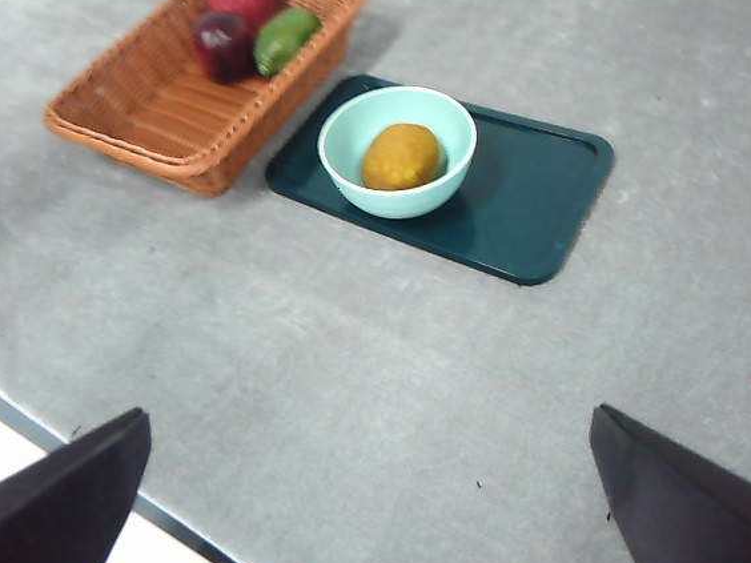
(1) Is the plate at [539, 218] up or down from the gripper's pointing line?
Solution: down
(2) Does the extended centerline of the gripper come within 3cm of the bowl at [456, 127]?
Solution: No.
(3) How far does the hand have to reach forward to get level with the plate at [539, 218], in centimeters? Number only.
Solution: 35.0
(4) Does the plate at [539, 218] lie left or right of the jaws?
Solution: right
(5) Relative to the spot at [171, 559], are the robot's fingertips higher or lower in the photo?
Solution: Higher.
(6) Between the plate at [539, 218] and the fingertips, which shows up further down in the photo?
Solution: The fingertips.
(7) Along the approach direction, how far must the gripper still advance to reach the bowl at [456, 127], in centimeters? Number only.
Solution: 37.8
